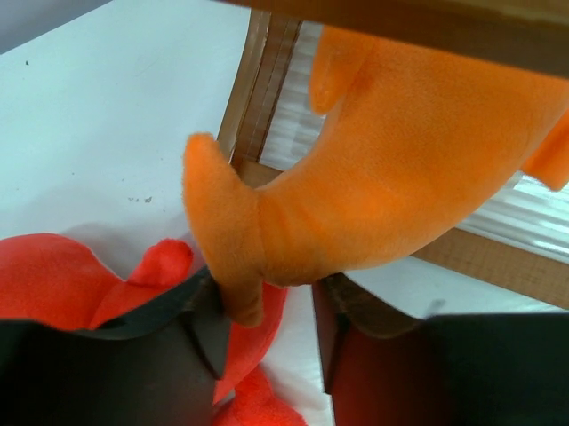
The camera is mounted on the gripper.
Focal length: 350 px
Out of the point at <105, 160> and the point at <379, 55>, which one is the farther away? point at <105, 160>
whether the point at <259, 403> is farther from the viewer than the point at <467, 337>
(yes/no) Yes
The point at <105, 160> to the point at <259, 403>, how far, in metres? No need to be exact. 0.18
Depth estimate for the point at <147, 236>, please. Answer in metres. No need to be exact. 0.22
For this image, determine the depth of the point at <100, 87>. Answer in metres. No need to be exact. 0.23
what is distance of the point at <102, 22> to the camera
Answer in metres. No need to be exact. 0.22
How far are the point at <102, 22> and the point at <379, 55> from each other, in metres? No need to be exact. 0.21
Distance between the point at <147, 236> and the point at <100, 87> please
Answer in metres. No need to be exact. 0.10
